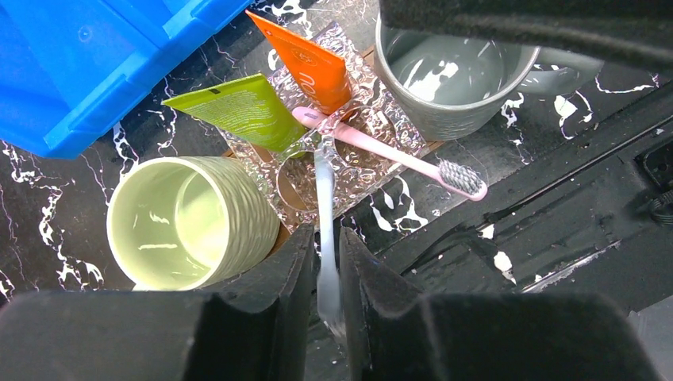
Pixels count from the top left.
pixel x=272, y=167 to the crossing pink toothbrush at x=389, y=155 dist - 7.4cm
distance camera to the crossing pink toothbrush at x=389, y=155 - 19.8cm
pixel x=17, y=79 depth from viewpoint - 33.0cm
pixel x=537, y=131 z-depth - 28.7cm
camera proximity pixel x=456, y=244 vs pixel x=69, y=109 - Pixel x=456, y=244
farther from lens, pixel x=272, y=167 or pixel x=646, y=229 - Pixel x=646, y=229
pixel x=127, y=100 z distance from camera - 31.7cm
